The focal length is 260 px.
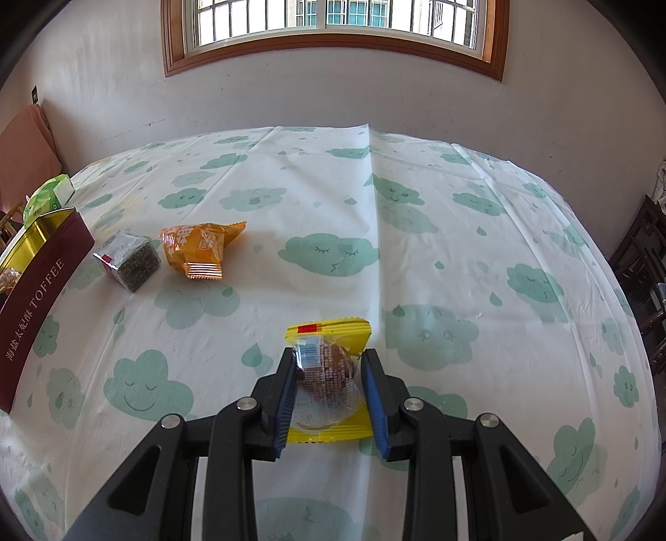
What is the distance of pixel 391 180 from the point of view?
0.863 ft

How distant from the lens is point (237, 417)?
69mm

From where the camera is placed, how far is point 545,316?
0.147 metres

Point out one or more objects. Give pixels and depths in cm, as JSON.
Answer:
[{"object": "dark seed block", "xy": [128, 258], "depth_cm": 14.3}, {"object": "yellow-edged packet", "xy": [328, 374], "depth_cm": 9.9}, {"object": "desk", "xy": [458, 249], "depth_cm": 19.1}, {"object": "orange packet", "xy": [200, 247], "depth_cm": 13.8}]

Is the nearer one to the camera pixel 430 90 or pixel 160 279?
pixel 160 279

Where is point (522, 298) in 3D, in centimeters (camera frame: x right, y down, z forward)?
(15.2, 0.8, 15.9)

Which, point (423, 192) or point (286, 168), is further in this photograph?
point (286, 168)

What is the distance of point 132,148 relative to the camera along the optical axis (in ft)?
3.437

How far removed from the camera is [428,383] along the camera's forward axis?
121 mm

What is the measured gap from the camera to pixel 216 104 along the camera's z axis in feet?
2.911

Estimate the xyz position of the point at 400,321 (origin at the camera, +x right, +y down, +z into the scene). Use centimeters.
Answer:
(4.3, 2.0, 14.7)

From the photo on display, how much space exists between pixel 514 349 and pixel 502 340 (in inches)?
0.44

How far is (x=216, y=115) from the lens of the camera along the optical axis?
93.3cm

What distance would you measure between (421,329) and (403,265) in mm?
53

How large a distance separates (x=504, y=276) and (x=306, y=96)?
1072mm

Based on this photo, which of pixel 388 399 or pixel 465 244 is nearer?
pixel 388 399

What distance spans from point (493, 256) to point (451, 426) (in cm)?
17.4

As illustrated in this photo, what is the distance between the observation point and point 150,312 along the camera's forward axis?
0.478ft
